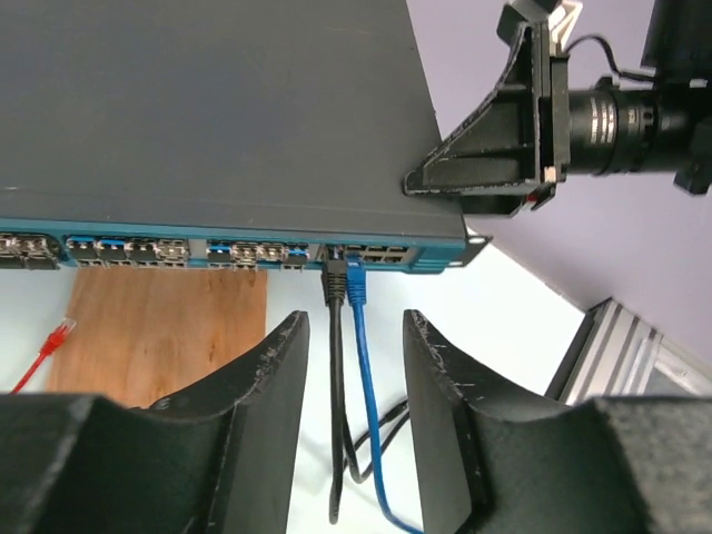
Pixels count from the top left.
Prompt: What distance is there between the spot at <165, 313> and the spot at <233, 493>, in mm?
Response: 487

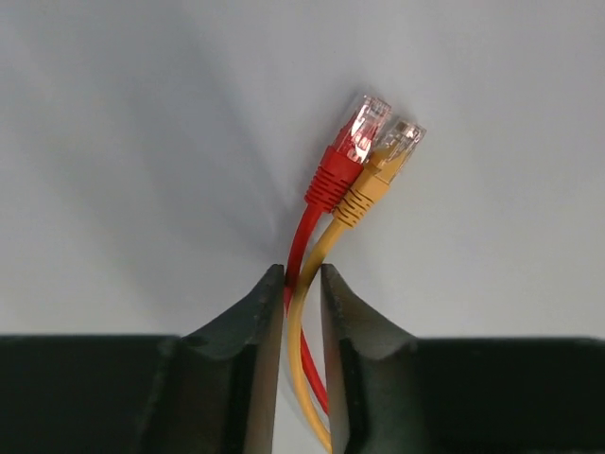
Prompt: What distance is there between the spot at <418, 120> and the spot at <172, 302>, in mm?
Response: 131

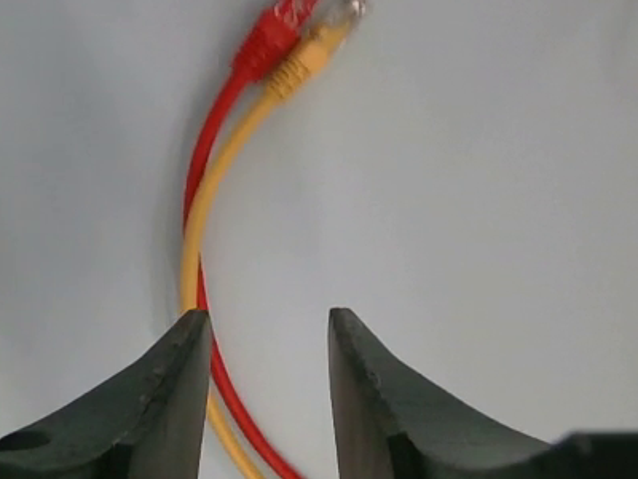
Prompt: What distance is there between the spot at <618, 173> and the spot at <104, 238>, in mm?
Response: 186

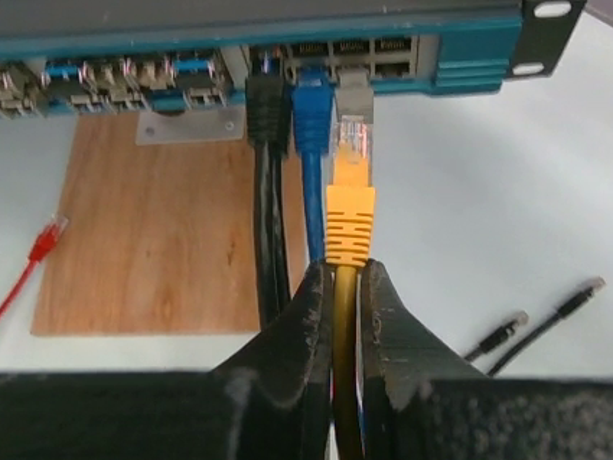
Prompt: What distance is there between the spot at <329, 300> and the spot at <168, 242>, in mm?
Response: 389

